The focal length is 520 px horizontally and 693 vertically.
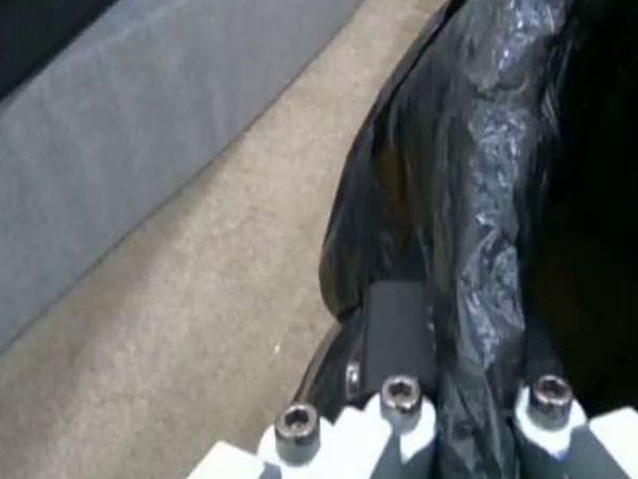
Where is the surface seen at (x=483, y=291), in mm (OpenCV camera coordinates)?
(30, 7, 92)

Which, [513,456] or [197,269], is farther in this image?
[197,269]

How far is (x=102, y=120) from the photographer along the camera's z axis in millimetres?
505

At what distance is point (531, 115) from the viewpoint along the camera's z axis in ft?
0.331

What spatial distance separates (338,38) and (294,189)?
10.56 inches

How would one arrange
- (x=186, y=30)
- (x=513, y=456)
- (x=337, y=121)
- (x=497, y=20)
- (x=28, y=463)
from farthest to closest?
(x=337, y=121), (x=186, y=30), (x=28, y=463), (x=497, y=20), (x=513, y=456)

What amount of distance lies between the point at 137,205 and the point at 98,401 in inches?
6.41

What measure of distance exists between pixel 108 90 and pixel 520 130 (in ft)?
1.520

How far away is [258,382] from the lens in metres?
0.514

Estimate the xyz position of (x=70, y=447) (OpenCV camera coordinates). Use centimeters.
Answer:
(-21.1, 13.5, 47.6)

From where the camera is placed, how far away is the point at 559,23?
0.350 feet

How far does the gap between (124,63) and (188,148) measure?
0.126 m

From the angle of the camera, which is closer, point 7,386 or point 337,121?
point 7,386

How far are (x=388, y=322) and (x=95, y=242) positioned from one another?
1.669 feet

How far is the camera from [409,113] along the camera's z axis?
143mm

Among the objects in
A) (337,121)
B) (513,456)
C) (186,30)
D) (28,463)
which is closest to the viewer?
(513,456)

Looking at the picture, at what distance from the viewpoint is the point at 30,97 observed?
0.440 m

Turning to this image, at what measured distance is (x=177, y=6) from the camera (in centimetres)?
52.5

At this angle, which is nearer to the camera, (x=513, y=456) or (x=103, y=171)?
(x=513, y=456)

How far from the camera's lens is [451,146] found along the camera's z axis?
105mm

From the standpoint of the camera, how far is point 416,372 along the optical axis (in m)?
0.097

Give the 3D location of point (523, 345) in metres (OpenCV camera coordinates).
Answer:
(0.038, 0.015, 0.093)

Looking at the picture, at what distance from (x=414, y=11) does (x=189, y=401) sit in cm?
63.1
